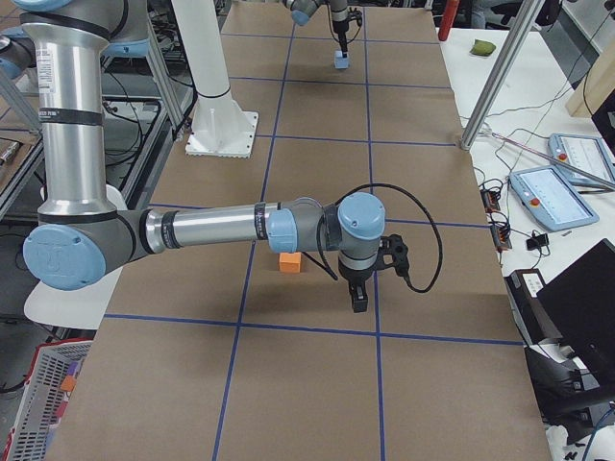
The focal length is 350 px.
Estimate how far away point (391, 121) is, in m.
1.533
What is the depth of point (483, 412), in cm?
89.1
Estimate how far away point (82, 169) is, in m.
0.571
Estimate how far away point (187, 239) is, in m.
0.719
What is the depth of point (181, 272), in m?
1.118
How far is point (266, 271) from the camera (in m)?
1.118
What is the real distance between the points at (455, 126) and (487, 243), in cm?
58.9
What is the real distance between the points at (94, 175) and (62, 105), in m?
0.113
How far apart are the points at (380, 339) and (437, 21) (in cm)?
191.0
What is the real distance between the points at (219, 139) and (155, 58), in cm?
34.9
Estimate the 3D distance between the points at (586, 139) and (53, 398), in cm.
268.5
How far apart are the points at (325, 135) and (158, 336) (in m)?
0.973
